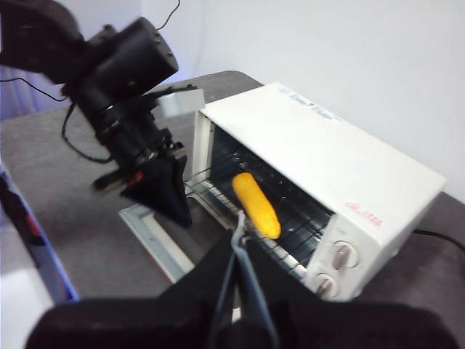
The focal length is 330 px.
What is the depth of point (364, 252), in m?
0.407
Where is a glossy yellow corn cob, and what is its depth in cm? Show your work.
Location: (259, 209)
Endpoints: (236, 175), (277, 237)
Size in pixels = √((277 − 236)² + (237 − 175)²) = 74 px
Physical size ≈ 12.7 cm
Depth = focal length × physical size ÷ size in pixels = 330 × 12.7 ÷ 74 = 56.6 cm
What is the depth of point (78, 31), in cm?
33.2
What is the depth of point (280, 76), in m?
1.067
